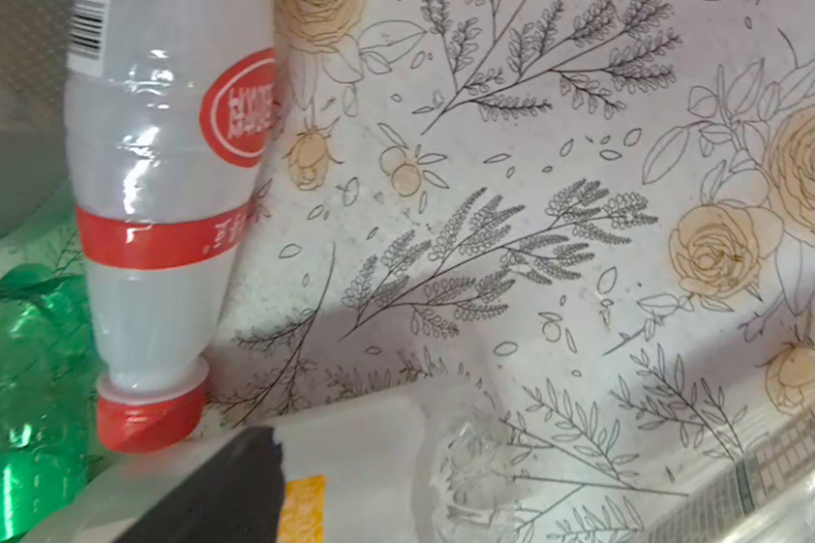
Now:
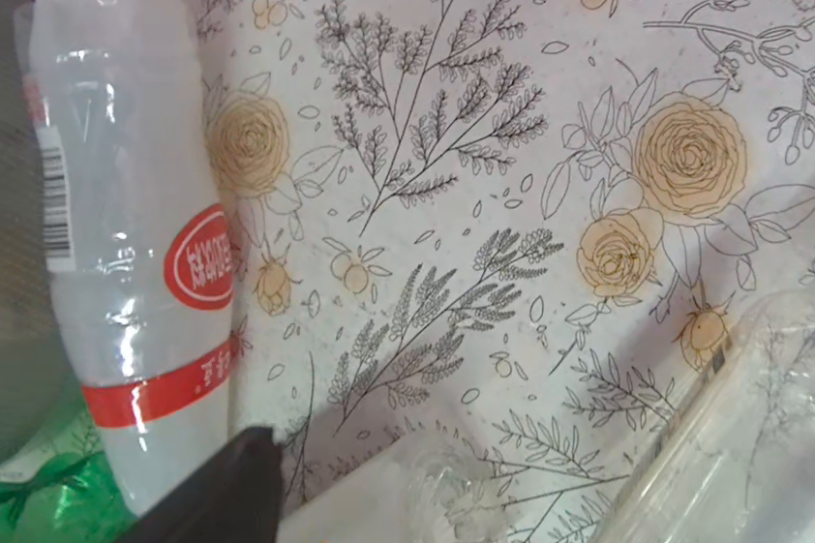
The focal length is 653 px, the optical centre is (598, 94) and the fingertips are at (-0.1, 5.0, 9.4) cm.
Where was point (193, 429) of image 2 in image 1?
[188, 288]
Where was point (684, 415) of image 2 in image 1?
[770, 465]
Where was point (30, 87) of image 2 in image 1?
out of view
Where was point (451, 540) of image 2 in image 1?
[450, 502]
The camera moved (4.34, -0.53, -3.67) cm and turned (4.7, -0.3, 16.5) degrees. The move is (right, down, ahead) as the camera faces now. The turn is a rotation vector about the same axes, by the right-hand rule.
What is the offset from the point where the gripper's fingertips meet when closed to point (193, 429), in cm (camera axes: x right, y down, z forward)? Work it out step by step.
Same point in image 1: (188, 288)
Lens distortion: small
With the camera's turn undone = (188, 288) rotated by (-4.7, 0.3, -16.5) degrees = (260, 460)
Disparity in x = 260 - 193 = 67 px
Pixels from centre = 260 - 598 = -338 px
Depth = (focal length · move right - pixels from centre · move ahead) / disparity = (653 · 4.34 - (-338) · (-3.67)) / 67 = (2834.02 - 1240.46) / 67 = 1593.56 / 67 = 23.8 cm
Right of the camera ≈ -14.9 cm
Down from the camera ≈ 11.4 cm
From the fingertips = (right, down, depth) - fingertips = (-14.9, 11.4, 23.8) - (-0.1, 5.0, 9.4) = (-14.8, 6.4, 14.4) cm
Between the fingers? no
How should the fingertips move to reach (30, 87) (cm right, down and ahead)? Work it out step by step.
Same point in image 1: out of view, so can't triangulate
Depth by eye ≈ 22.4 cm
Right of the camera = (x - centre x) · depth / focal length = (30 - 598) · 22.4 / 653 = -19.5 cm
Down from the camera = (y - centre y) · depth / focal length = (87 - 94) · 22.4 / 653 = -0.2 cm
From the fingertips = (right, down, depth) - fingertips = (-19.5, -0.2, 22.4) - (-0.1, 5.0, 9.4) = (-19.4, -5.2, 13.0) cm
Between the fingers? no
